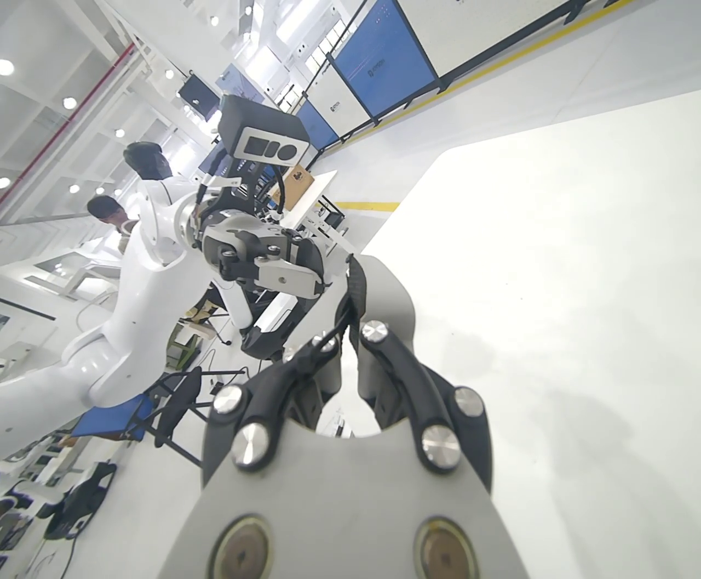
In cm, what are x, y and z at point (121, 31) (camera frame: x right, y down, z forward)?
(-355.8, -370.6, 368.4)

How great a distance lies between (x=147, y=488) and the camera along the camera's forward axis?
2406mm

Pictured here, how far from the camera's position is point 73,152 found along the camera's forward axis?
13.582 ft

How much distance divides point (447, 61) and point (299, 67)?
11.782 ft

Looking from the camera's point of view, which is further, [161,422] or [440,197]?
[161,422]

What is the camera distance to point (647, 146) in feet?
0.967

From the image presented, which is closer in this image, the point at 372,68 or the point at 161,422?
the point at 161,422

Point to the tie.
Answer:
(337, 325)

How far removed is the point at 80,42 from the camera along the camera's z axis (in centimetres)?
350.2

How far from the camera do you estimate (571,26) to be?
161.7cm

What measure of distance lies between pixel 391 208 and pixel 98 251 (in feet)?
20.843

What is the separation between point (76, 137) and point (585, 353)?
21.732ft

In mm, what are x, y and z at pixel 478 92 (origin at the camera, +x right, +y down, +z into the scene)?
(1022, -1507, 2037)

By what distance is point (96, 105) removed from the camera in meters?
3.954

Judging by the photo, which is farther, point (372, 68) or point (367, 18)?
point (372, 68)

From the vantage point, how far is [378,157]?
2901 mm

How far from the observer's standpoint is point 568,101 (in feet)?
4.290

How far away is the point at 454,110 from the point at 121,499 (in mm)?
5391
